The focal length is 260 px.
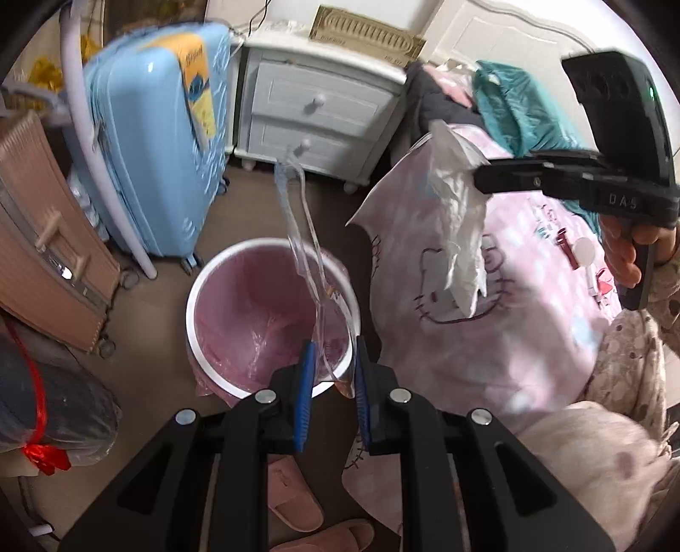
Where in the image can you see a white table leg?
(98, 170)

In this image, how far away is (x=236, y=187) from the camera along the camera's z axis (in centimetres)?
78.8

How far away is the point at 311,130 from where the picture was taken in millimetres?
673

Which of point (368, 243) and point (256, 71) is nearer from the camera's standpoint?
point (256, 71)

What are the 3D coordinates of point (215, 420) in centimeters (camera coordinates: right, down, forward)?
(-3.9, 4.3, 6.9)

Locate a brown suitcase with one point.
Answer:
(47, 229)

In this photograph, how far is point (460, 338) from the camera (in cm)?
30.1

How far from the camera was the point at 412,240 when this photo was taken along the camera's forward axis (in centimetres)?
43.8

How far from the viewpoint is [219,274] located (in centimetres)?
38.9

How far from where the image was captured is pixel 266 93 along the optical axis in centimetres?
55.1

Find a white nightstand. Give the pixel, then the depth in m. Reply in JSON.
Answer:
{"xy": [315, 106], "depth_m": 0.594}

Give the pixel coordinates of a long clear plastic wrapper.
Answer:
(298, 221)

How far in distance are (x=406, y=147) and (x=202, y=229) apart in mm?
624

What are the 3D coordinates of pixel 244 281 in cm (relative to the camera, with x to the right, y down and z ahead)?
(-17.0, -0.5, 46.3)

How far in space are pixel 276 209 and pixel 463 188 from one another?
0.737 metres

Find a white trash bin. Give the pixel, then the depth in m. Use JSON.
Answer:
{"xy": [191, 297], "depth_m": 0.340}

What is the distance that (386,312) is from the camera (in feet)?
1.660

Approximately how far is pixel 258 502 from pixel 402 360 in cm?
41.6

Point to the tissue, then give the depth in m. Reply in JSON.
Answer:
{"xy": [459, 221], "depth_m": 0.139}

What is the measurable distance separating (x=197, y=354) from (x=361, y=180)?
0.751 m

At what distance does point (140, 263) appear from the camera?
502 mm

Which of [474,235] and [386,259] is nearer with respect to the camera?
[474,235]

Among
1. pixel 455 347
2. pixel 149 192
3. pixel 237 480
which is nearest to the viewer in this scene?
pixel 237 480
